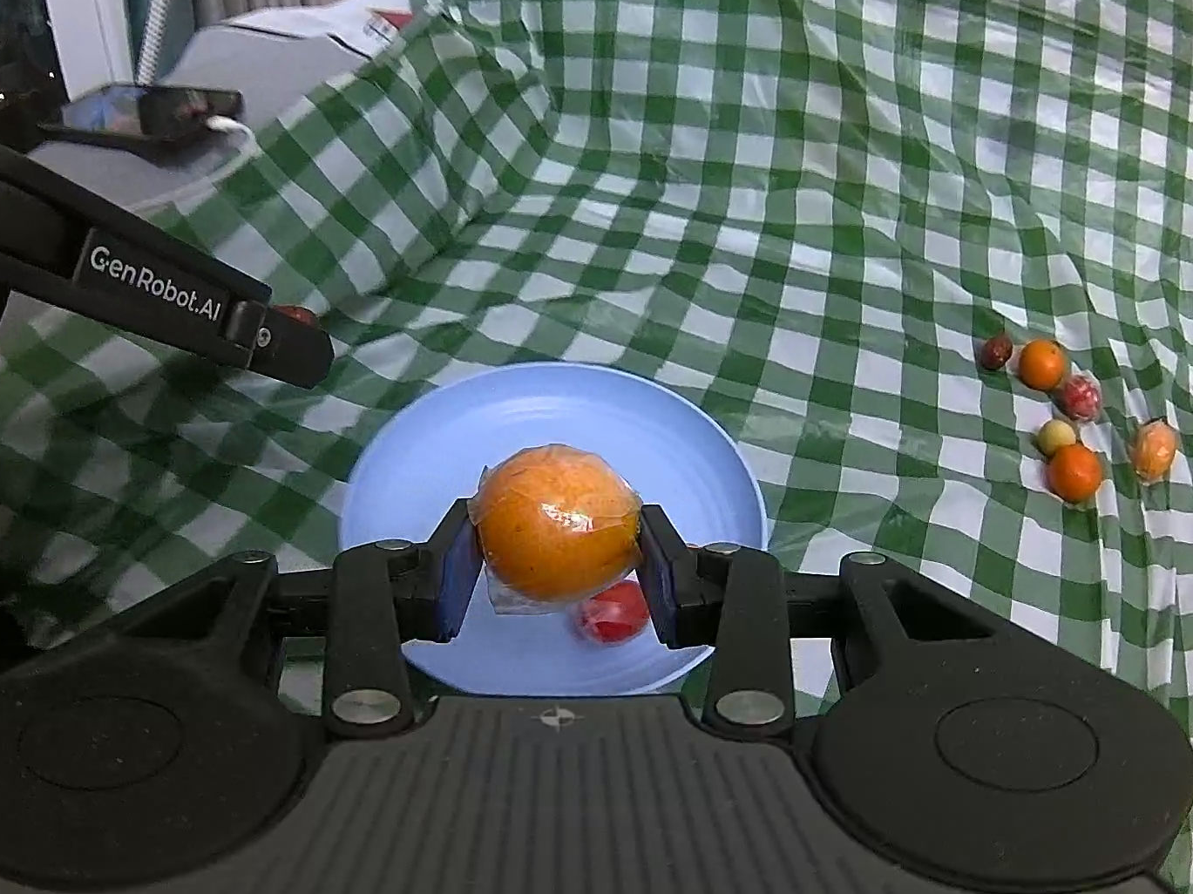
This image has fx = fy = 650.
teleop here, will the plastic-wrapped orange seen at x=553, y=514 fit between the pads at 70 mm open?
Yes
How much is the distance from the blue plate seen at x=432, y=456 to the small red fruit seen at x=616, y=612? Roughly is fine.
134 mm
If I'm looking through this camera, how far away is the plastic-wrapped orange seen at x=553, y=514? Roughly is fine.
123 mm
